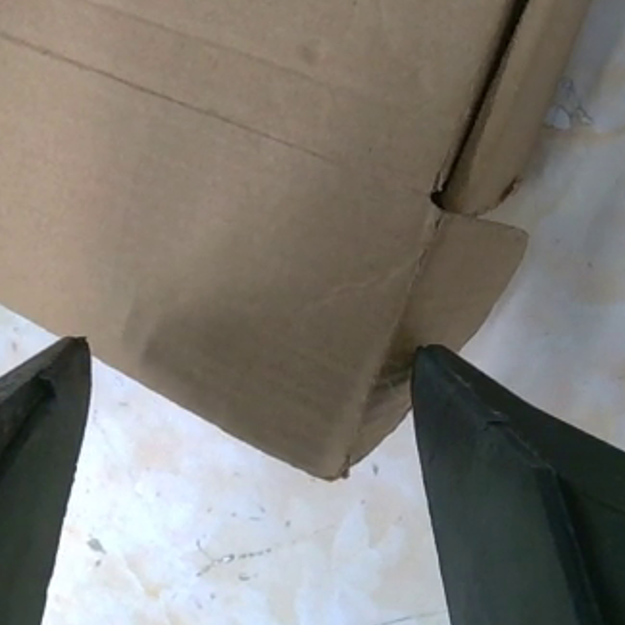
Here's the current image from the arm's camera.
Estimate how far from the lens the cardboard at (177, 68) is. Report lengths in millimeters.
roughly 144 mm
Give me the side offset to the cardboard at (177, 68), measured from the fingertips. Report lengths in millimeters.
12 mm to the left
